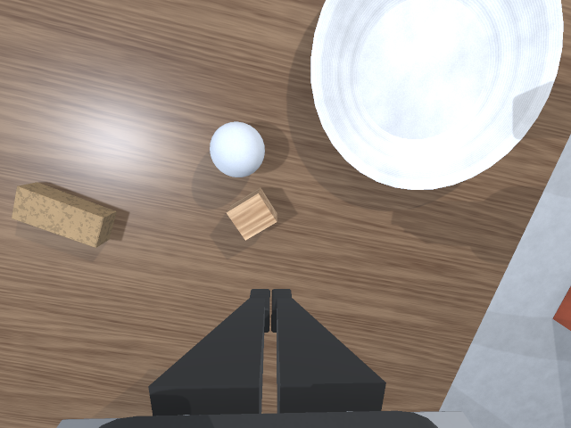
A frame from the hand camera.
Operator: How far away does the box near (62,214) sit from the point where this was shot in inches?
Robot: Looks like 9.1 inches.
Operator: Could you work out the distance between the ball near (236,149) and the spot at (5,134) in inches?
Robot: My estimate is 8.0 inches.
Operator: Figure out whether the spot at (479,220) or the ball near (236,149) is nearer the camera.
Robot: That's the ball near (236,149).
